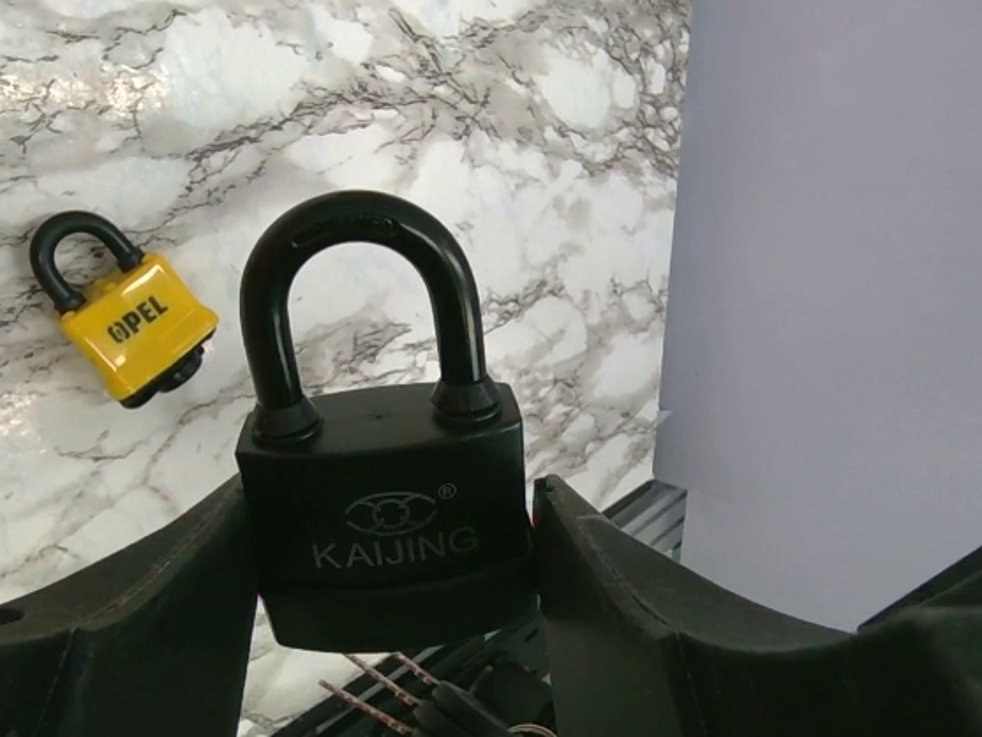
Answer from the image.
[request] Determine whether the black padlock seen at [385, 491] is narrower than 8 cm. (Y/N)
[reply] Y
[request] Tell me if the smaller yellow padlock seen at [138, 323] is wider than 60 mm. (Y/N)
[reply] N
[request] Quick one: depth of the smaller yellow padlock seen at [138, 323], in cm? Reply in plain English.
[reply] The smaller yellow padlock seen at [138, 323] appears at a camera distance of 24.8 cm.
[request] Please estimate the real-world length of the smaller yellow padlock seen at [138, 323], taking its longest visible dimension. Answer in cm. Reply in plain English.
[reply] The span of the smaller yellow padlock seen at [138, 323] along its longest direction is 7.1 cm.
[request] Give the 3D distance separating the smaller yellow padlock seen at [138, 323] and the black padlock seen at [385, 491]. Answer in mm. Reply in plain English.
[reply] A string stretched from the smaller yellow padlock seen at [138, 323] to the black padlock seen at [385, 491] would measure 165 mm.
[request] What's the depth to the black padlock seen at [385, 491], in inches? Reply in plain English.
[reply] The z-distance from the camera to the black padlock seen at [385, 491] is 4.8 in.
